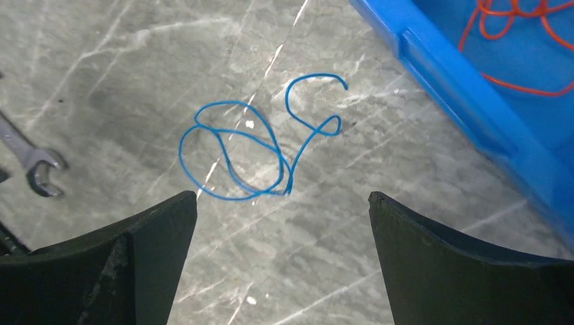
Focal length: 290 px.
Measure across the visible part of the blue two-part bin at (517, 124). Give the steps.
Physical size ≈ 7.1 cm
Edge pixels: (458, 127), (555, 42)
Apparent size = √((555 - 458)² + (127 - 42)²) = 129 px
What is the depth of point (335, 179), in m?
0.207
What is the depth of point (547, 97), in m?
0.163
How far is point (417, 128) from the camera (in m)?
0.188
